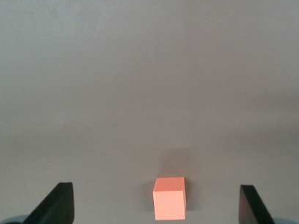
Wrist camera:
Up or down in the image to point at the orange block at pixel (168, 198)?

Down

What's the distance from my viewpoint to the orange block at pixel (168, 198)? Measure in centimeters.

56.3 centimeters

